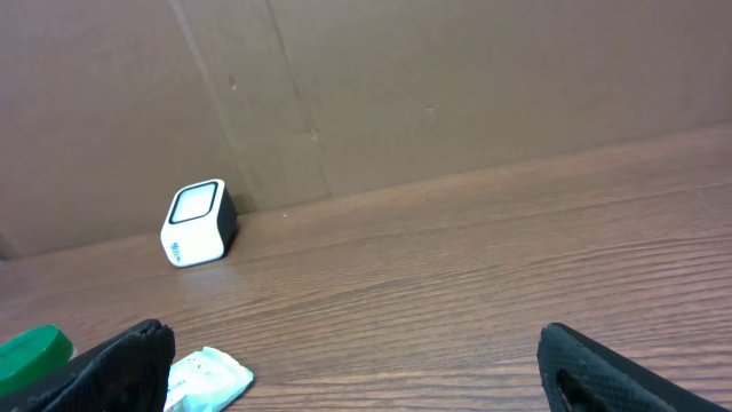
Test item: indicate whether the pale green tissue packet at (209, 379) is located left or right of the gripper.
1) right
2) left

2

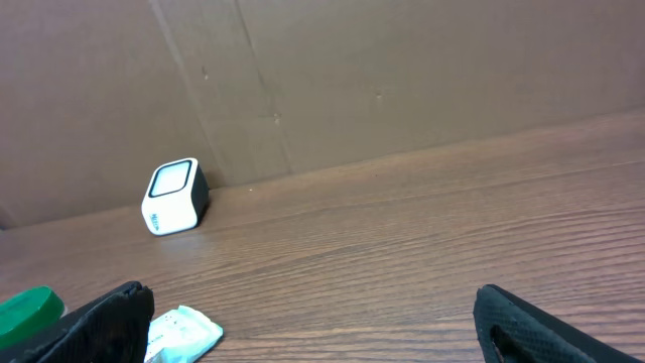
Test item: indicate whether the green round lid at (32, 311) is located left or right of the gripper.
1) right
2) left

2

